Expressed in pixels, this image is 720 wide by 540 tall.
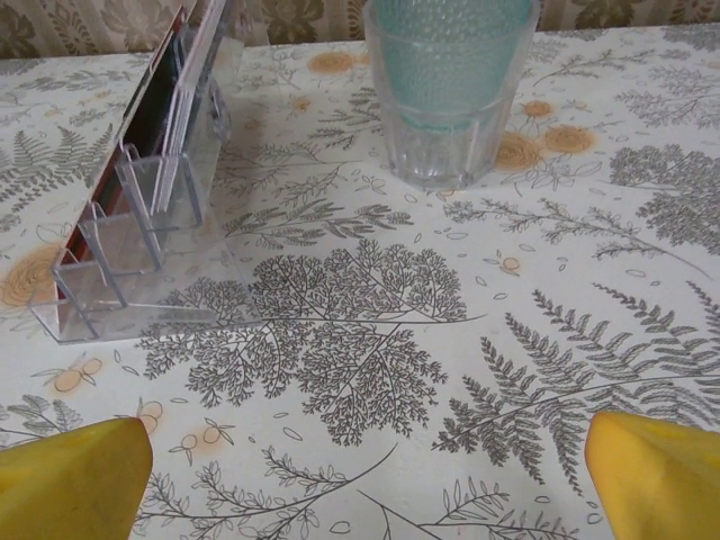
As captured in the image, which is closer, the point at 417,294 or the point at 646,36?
the point at 417,294

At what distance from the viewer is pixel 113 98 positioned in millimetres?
361

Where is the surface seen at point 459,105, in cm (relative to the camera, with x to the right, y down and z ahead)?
(4.7, -8.0, 21.2)

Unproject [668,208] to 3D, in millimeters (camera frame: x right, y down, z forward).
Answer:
(167, -33, 238)

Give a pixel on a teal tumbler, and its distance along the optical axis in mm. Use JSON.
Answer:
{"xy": [450, 79], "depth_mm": 201}

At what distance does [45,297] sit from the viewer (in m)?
0.231

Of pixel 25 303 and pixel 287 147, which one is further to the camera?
pixel 287 147

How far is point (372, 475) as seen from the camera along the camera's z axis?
163 millimetres

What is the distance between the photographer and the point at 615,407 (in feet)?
0.565

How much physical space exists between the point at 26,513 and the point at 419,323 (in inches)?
6.31

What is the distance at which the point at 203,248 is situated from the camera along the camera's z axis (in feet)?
0.609

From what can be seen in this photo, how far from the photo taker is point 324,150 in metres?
0.295

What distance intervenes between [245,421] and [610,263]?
187 mm

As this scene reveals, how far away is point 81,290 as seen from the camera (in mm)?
186

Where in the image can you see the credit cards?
[180, 79]

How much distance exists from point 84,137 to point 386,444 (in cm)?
31.6

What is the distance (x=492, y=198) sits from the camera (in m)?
0.253

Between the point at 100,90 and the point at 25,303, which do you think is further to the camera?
the point at 100,90

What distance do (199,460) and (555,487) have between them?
0.440 ft
